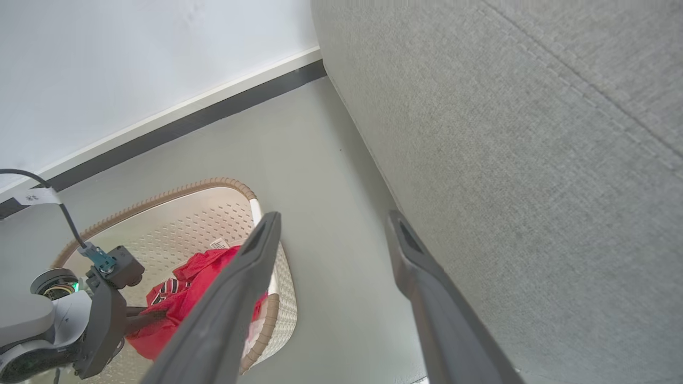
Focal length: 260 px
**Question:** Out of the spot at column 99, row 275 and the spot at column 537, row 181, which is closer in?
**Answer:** the spot at column 537, row 181

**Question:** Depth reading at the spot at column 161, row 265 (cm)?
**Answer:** ~43.6 cm

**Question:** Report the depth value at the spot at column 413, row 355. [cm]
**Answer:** ~34.4 cm

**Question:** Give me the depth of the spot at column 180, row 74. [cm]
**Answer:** ~49.9 cm

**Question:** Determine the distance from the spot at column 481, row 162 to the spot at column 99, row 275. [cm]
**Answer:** ~37.2 cm

